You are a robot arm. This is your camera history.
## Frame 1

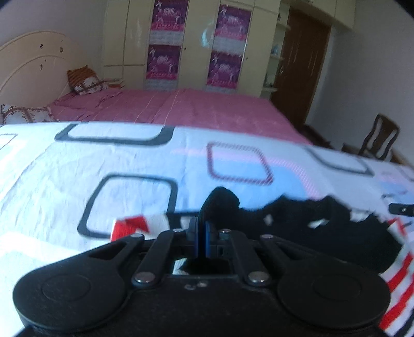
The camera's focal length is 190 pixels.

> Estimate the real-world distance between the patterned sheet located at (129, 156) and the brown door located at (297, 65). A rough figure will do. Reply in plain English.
approx 3.1 meters
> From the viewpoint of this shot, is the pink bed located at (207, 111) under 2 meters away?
Yes
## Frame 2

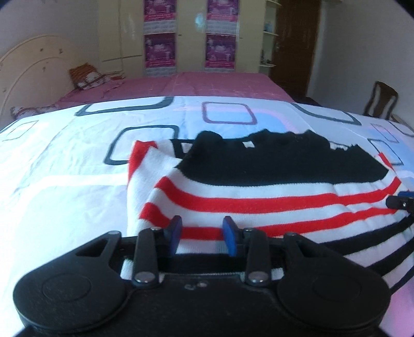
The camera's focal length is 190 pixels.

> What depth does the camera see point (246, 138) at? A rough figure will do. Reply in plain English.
Approximately 0.3 meters.
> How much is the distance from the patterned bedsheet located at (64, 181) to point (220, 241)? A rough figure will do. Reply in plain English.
My estimate is 0.2 meters.
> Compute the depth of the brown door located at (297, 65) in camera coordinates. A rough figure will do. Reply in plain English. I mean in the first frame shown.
Somewhere near 2.3 meters.
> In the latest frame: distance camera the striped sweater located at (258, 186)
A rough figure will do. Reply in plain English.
Maybe 0.2 meters.
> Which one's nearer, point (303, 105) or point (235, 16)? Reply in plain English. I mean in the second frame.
Point (303, 105) is closer.
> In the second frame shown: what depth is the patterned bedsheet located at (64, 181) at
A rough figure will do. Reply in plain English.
0.2 meters, roughly.
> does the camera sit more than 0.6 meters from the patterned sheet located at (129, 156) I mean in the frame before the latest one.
No
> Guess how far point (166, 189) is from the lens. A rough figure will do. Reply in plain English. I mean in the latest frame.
Around 0.2 meters.
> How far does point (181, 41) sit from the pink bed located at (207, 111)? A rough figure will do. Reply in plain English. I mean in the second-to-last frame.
Around 1.3 meters, point to point.
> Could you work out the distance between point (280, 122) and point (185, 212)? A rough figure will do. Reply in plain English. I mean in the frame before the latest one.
That's roughly 1.3 meters.
